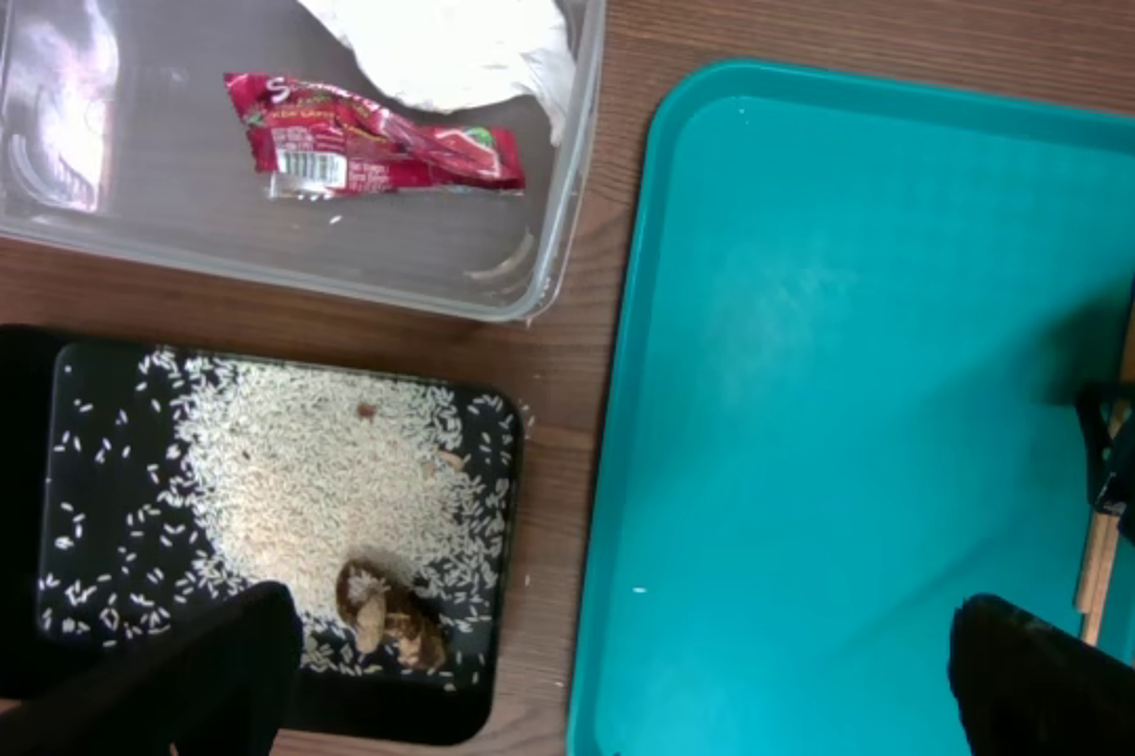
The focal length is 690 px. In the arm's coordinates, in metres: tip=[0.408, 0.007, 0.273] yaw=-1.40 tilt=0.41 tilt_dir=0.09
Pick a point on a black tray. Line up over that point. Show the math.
Black tray: at (17, 505)
Where the gripper would land: (606, 419)
Error right in the picture ~ -0.310 m
Error up in the picture ~ -0.049 m
Picture right, in the arm's axes = (cos(yaw), sin(yaw)) = (cos(-1.40), sin(-1.40)) = (0.170, -0.985)
Picture up, in the arm's axes = (-sin(yaw), cos(yaw)) = (0.985, 0.170)
Move = error right * picture right + error up * picture up = -0.310 * (0.170, -0.985) + (-0.049) * (0.985, 0.170) = (-0.101, 0.297) m
Target = tip + move = (0.408, 0.007) + (-0.101, 0.297) = (0.307, 0.304) m
Distance to move = sqrt((-0.101)**2 + 0.297**2) = 0.314 m
Already lined up (within 0.02 m)? 0.314 >= 0.02, so no
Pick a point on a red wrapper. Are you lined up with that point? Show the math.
Red wrapper: at (375, 154)
Where the gripper would land: (606, 419)
Error right in the picture ~ -0.115 m
Error up in the picture ~ 0.132 m
Picture right, in the arm's axes = (cos(yaw), sin(yaw)) = (cos(-1.40), sin(-1.40)) = (0.170, -0.985)
Picture up, in the arm's axes = (-sin(yaw), cos(yaw)) = (0.985, 0.170)
Move = error right * picture right + error up * picture up = -0.115 * (0.170, -0.985) + 0.132 * (0.985, 0.170) = (0.110, 0.136) m
Target = tip + move = (0.408, 0.007) + (0.110, 0.136) = (0.518, 0.143) m
Distance to move = sqrt(0.110**2 + 0.136**2) = 0.175 m
Lined up (within 0.02 m)? 0.175 >= 0.02, so no
